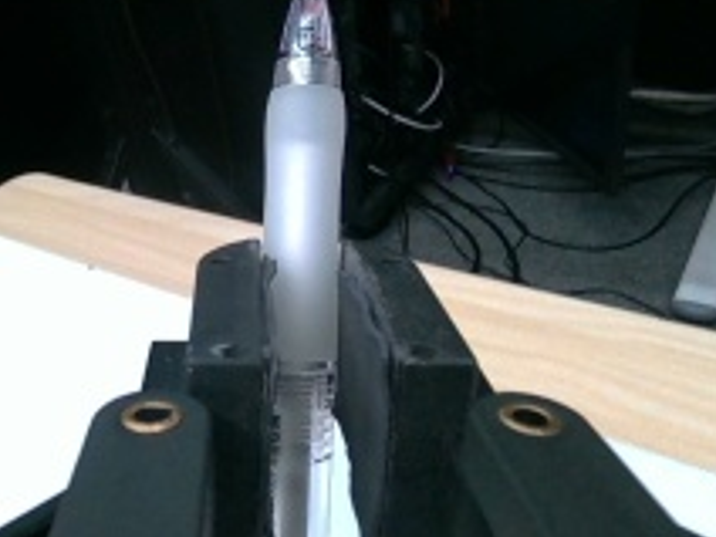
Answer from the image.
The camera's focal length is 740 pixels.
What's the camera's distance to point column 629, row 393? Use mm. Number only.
338
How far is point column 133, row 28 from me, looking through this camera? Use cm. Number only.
129.8
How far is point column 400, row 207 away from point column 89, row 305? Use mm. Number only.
1234
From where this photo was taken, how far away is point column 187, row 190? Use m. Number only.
1.471
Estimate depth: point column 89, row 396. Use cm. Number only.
33.4
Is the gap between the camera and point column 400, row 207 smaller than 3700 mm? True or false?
True
